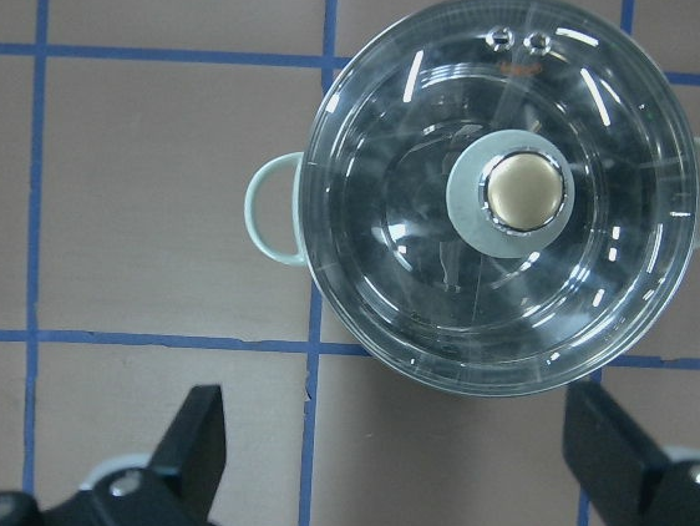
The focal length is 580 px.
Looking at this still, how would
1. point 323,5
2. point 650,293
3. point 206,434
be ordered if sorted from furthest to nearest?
point 323,5
point 650,293
point 206,434

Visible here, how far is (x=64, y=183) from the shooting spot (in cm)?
49.0

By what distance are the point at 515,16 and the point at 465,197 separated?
126mm

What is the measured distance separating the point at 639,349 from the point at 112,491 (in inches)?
19.40

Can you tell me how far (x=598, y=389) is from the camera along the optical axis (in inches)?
5.45

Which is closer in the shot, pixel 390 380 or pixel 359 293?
pixel 359 293

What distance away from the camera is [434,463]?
50.4cm

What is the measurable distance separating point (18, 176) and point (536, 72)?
0.418 meters

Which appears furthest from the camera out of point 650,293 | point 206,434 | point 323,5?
point 323,5

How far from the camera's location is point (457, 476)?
1.655 ft

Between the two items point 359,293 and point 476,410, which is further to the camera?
point 476,410

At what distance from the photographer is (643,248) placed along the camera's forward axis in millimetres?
370

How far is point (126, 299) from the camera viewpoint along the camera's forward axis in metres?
0.496

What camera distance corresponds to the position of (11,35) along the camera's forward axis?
1.582ft

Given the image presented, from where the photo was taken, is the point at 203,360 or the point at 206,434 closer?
the point at 206,434

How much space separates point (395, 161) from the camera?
0.382 m

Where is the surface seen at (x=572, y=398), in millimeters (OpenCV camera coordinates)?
(54, 33, 142)

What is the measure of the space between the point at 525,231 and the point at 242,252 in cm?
26.8

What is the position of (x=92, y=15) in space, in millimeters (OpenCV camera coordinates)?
(-213, -205, 480)

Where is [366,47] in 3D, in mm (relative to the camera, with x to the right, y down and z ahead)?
(10, -128, 346)

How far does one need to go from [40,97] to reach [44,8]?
2.89 inches

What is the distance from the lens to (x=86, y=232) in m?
0.492

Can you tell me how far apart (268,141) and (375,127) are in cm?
14.7
